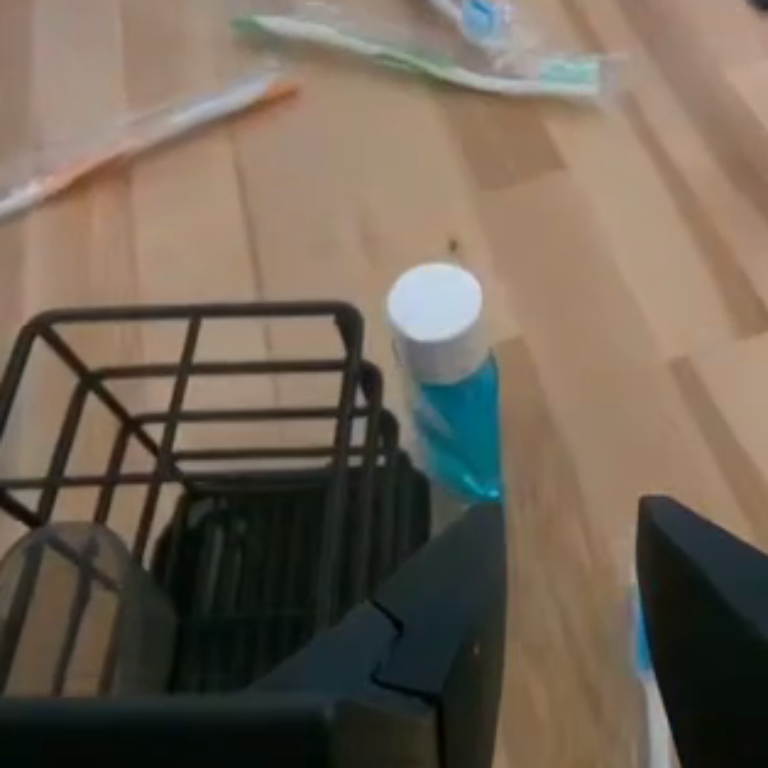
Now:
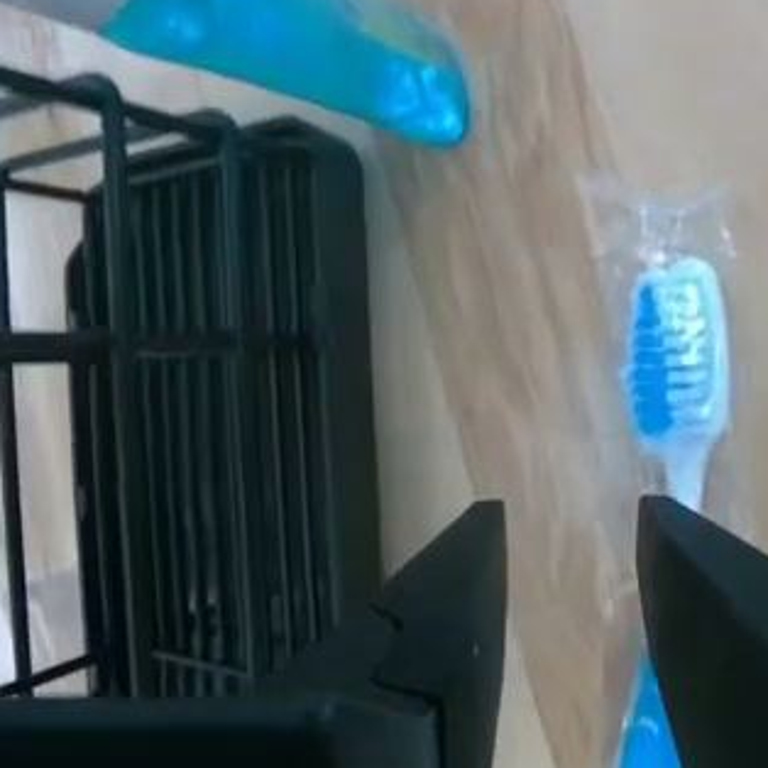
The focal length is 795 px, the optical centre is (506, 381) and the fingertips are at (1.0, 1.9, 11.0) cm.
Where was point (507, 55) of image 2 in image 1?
[530, 465]
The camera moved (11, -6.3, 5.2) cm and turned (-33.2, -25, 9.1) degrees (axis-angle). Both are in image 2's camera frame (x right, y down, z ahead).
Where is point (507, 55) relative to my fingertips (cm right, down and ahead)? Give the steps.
Same point in image 1: (530, 465)
Lens distortion: small
Corrected for the turn = (530, 465) rotated by (33.2, 25, -9.1) degrees = (918, -97)
Shift in x = 918 - 507 = 411 px
Pixels from centre = 918 - 506 = 412 px
Depth = (focal length × move right - pixels from centre × move ahead) / shift = (795 × 11 - 412 × 5.2) / 411 = (8745 - 2142.4) / 411 = 6602.6 / 411 = 16.1 cm
Right of the camera = (x - centre x) × depth / focal length = (507 - 506) × 16.1 / 795 = 0.0 cm
Down from the camera = (y - centre y) × depth / focal length = (55 - 381) × 16.1 / 795 = -6.6 cm
From the fingertips = (right, down, depth) - fingertips = (0.0, -6.6, 16.1) - (1.0, 1.9, 11.0) = (-1.0, -8.5, 5.1) cm
Between the fingers? no
